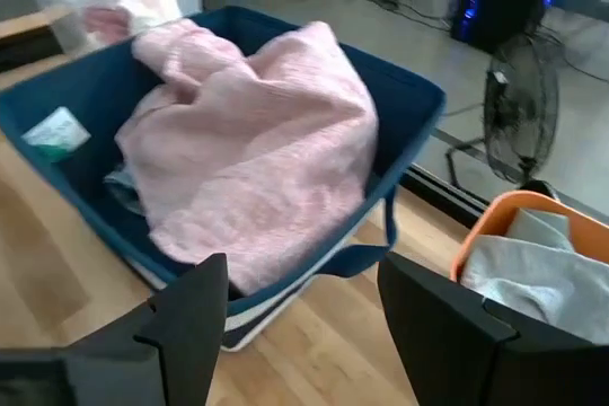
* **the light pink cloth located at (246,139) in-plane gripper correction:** 1.3 inches to the left, 0.1 inches up
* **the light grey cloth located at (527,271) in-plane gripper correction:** 6.9 inches to the right, 3.4 inches down
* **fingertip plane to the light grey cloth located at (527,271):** 5.5 inches
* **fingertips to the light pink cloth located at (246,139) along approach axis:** 7.7 inches
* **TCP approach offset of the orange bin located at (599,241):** 6.4 inches
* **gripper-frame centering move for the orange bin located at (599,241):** 9.7 inches to the right, 2.9 inches down
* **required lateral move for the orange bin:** Right
